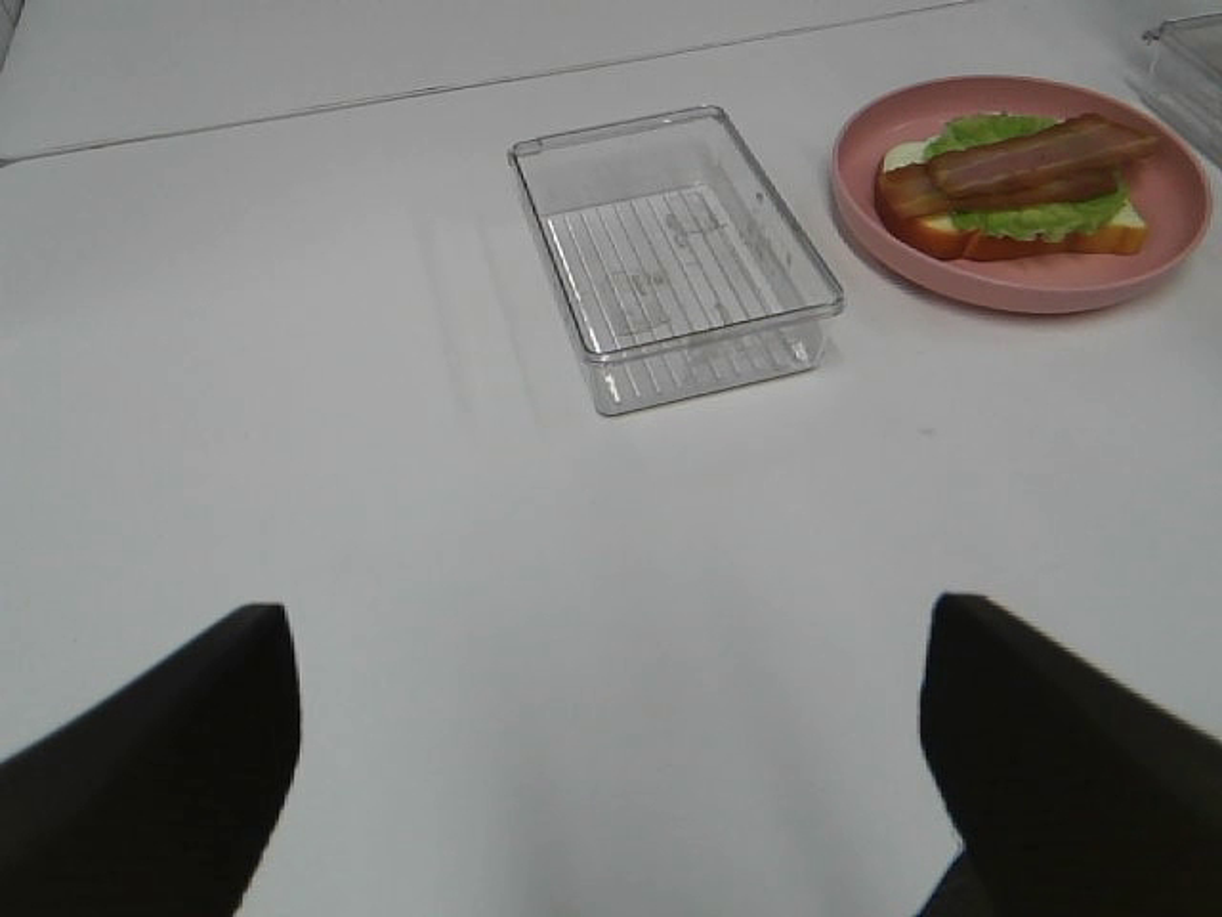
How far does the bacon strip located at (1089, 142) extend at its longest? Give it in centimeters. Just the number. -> 12.2
